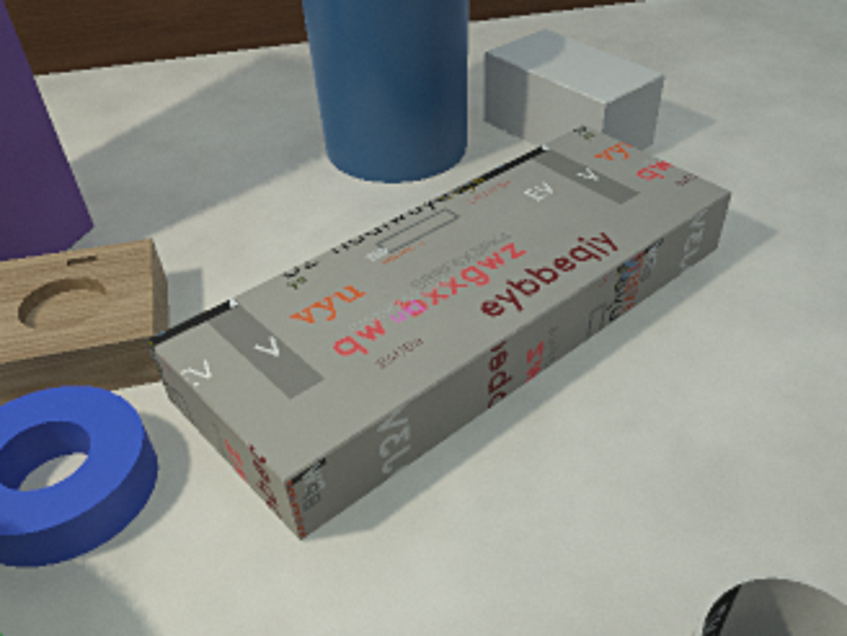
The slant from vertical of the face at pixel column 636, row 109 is 0 deg.
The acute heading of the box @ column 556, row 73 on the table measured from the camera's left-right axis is 49 deg.
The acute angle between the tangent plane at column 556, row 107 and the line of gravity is 0 deg.
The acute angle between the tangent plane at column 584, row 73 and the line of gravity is 90 deg.
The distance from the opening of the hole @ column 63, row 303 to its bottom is 0.7 cm.
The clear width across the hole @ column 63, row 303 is 3.5 cm.
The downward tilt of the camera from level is 40 deg.
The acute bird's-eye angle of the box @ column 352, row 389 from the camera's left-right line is 41 deg.
